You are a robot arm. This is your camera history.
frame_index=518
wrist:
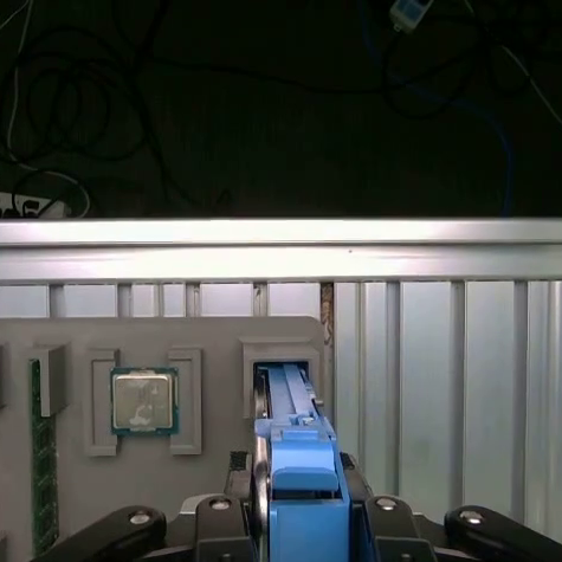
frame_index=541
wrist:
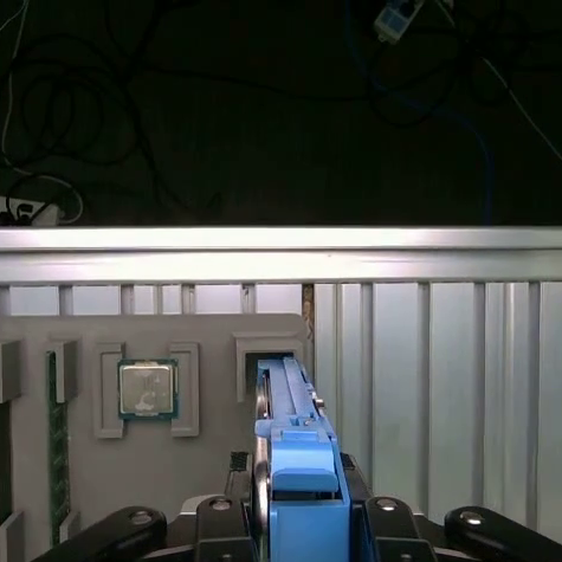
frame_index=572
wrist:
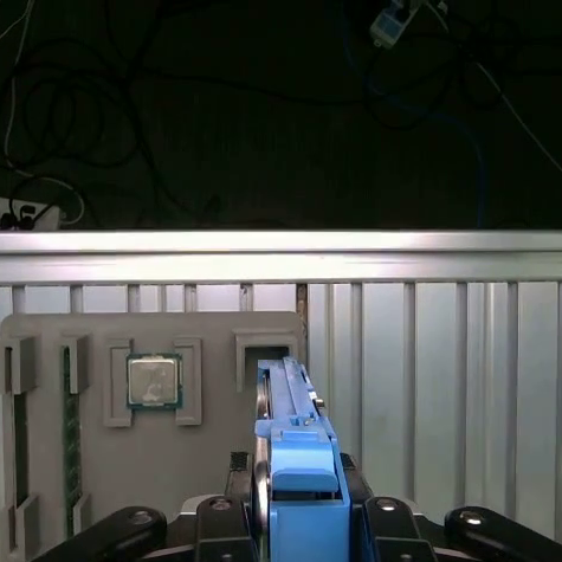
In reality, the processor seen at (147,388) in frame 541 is 3.5 centimeters wide.
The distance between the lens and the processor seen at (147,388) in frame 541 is 28.7 centimeters.
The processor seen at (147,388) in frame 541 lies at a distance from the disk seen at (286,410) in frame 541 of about 14.6 centimeters.
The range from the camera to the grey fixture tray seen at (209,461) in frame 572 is 32.5 centimeters.
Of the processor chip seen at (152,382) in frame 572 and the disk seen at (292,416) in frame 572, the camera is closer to the disk.
